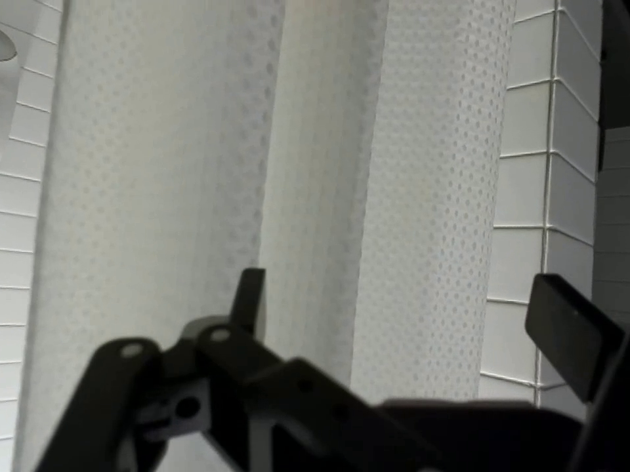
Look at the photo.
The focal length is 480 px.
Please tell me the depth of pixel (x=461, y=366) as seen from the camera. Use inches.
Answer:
13.4
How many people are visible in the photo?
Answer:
None are visible.
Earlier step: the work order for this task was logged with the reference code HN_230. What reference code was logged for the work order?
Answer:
The work order was logged with the reference code HN_230.
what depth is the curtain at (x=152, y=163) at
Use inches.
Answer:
6.8
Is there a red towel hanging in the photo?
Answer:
No, there is no red towel in view.
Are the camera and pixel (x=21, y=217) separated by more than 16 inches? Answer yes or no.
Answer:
Yes.
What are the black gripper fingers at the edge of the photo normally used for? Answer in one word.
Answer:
Grasping
